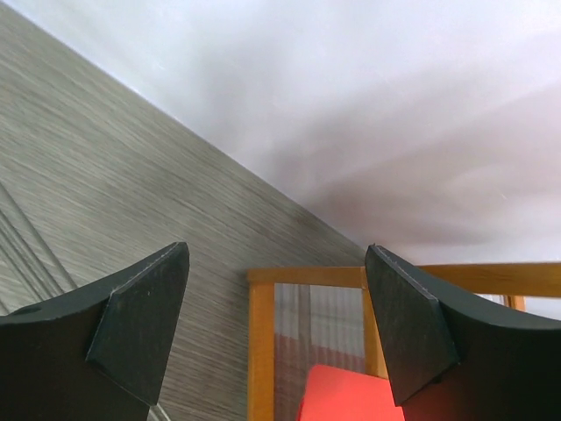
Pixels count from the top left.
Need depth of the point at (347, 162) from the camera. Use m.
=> 0.257 meters
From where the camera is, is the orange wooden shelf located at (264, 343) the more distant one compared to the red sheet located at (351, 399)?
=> yes
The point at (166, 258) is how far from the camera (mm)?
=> 122 millimeters
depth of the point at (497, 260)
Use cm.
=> 29.1 centimeters
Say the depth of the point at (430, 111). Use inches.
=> 7.2 inches
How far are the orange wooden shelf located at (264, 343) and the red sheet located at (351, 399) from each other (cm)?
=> 14.0 centimeters
